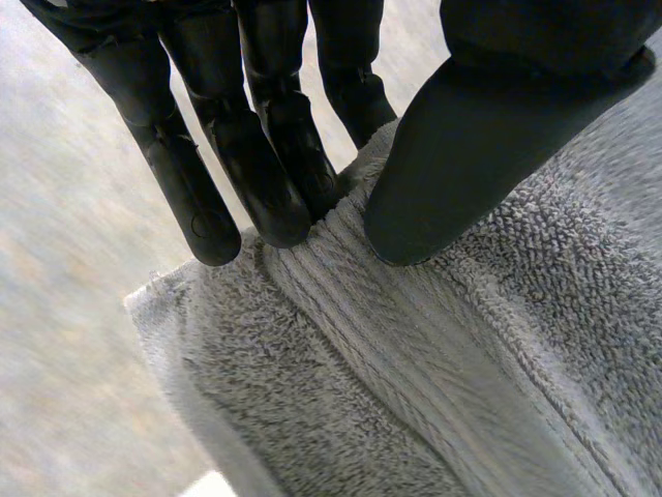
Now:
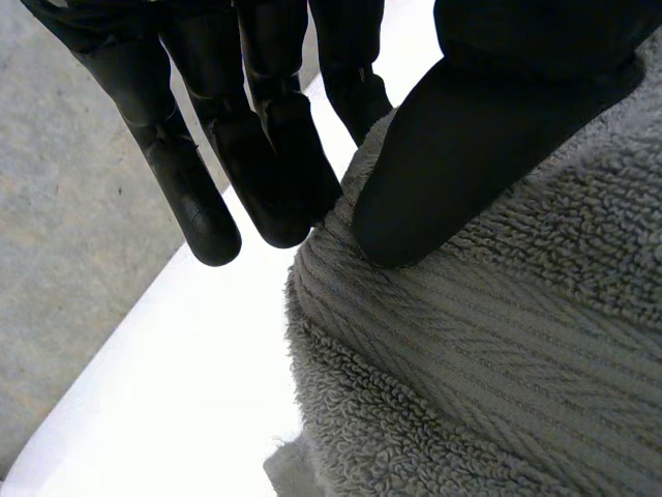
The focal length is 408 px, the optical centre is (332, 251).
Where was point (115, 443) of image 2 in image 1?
out of view
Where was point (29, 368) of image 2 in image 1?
out of view
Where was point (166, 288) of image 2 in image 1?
[207, 480]
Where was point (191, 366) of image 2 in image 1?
out of view
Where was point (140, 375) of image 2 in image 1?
out of view
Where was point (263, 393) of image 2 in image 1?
out of view
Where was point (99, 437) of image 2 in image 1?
out of view
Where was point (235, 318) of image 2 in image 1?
out of view
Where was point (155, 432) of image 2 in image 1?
out of view
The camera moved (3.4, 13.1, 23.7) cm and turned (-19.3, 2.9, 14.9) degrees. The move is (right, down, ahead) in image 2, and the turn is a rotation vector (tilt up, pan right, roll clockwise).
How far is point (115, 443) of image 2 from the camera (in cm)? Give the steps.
Match in image 1: out of view, so can't triangulate
Estimated depth: about 31.7 cm
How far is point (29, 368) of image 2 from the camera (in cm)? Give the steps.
Match in image 1: out of view, so can't triangulate
Estimated depth: about 48.3 cm
